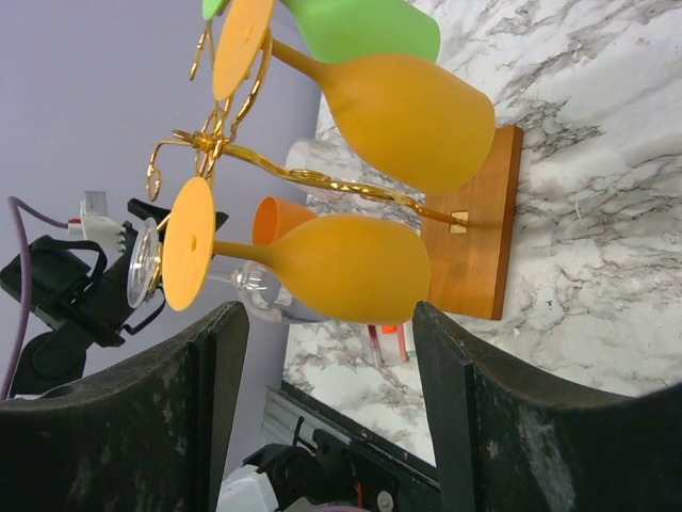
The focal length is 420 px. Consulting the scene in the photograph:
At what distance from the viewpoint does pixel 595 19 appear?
1.350 feet

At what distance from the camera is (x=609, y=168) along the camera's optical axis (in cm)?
38.3

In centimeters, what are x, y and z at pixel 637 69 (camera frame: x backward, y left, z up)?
(-37.4, -26.6, 17.1)

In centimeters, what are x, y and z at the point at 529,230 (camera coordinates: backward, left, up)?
(-43.8, -19.5, 3.0)

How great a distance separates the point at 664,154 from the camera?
348mm

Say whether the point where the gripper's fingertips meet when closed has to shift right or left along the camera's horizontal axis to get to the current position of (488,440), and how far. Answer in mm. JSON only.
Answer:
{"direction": "right", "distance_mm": 31}

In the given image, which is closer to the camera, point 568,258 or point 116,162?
point 568,258

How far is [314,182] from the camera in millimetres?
393

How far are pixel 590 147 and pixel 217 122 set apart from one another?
0.34m

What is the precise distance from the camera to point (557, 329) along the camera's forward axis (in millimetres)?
401

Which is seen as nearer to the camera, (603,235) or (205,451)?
(205,451)

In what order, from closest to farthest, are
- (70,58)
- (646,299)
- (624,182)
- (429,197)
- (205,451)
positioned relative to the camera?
(205,451)
(646,299)
(624,182)
(429,197)
(70,58)

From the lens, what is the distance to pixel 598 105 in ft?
1.30

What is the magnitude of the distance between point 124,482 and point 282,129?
2.794ft

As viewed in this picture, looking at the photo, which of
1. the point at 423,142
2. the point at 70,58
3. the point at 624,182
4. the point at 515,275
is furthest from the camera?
the point at 70,58

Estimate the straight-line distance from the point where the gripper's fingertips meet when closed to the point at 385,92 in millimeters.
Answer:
152

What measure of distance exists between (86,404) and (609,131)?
0.46 meters

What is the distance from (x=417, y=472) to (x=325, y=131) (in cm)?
60.8

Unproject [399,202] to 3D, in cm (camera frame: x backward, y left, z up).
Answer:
(-39.9, -5.2, 5.4)

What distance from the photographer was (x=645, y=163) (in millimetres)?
359

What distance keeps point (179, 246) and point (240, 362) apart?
130 millimetres

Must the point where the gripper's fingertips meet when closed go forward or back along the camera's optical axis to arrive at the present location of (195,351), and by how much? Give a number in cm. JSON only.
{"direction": "back", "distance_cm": 4.9}

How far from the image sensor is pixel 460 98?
0.26 m

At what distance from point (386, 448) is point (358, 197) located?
38.2cm

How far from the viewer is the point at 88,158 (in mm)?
660

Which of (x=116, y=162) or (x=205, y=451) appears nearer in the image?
(x=205, y=451)

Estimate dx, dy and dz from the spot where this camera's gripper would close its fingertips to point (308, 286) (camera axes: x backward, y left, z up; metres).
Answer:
(-0.119, 0.017, 0.002)
